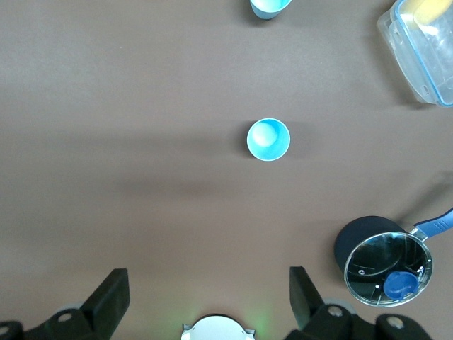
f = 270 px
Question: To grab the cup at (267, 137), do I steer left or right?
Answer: right

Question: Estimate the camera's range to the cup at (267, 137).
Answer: approx. 55.9cm

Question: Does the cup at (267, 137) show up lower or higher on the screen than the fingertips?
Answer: higher

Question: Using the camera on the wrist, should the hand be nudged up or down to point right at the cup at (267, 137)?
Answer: up

